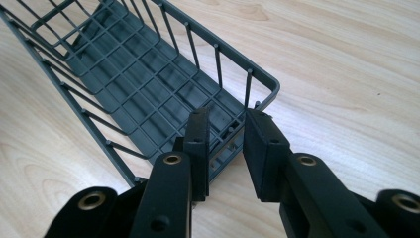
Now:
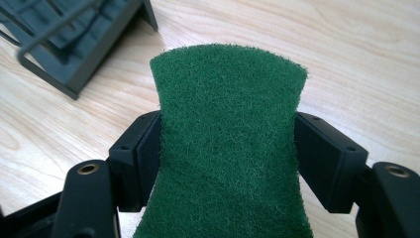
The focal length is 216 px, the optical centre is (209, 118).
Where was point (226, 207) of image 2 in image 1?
out of view
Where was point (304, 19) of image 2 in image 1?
[405, 145]
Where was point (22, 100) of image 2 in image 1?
hidden
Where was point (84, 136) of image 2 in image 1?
out of view
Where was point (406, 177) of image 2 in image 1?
on the gripper
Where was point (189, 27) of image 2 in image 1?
hidden
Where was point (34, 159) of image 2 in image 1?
out of view
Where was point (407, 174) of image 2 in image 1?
on the gripper
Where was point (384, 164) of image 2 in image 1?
on the gripper
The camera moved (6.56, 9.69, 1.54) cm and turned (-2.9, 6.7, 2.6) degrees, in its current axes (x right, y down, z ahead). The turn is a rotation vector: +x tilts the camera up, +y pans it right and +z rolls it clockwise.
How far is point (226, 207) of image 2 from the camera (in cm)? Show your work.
Same point in image 1: out of view, so can't triangulate
Depth: about 7.9 cm
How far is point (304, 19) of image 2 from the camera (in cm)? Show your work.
Same point in image 1: (405, 145)
Lens distortion: small
With the camera's turn undone = (405, 145) rotated by (2.9, -6.7, -2.6) degrees = (363, 124)
Shift in y = 124 - 19 = 105 px
Pixels from centre = 124 - 118 = 6 px
Depth = (focal length * move down - pixels from centre * move ahead) / shift = (216 * 9.69 - 6 * 1.54) / 105 = (2093.04 - 9.24) / 105 = 2083.8 / 105 = 19.8 cm
